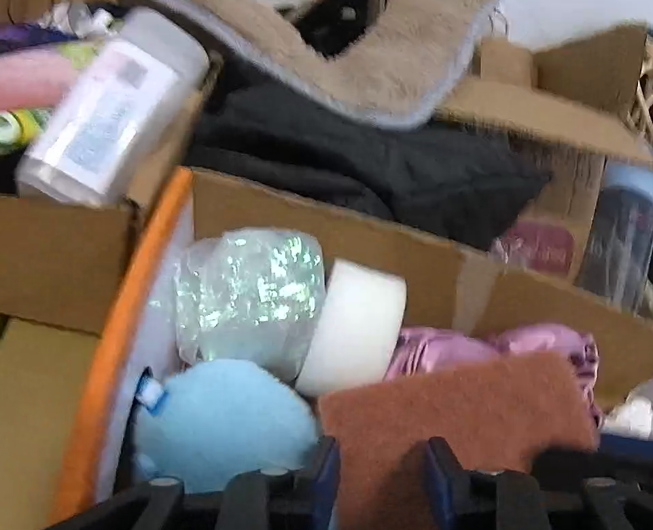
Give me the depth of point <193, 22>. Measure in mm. Roughly 311mm from the viewpoint.
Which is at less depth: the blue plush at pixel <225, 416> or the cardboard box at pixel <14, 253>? The blue plush.
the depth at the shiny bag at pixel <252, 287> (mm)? Looks like 183mm.
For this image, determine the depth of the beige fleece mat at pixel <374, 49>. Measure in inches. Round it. Maybe 14in.
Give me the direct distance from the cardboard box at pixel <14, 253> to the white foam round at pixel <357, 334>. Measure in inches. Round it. It's about 5in.
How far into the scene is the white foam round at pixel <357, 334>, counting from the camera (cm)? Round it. 19cm or so.
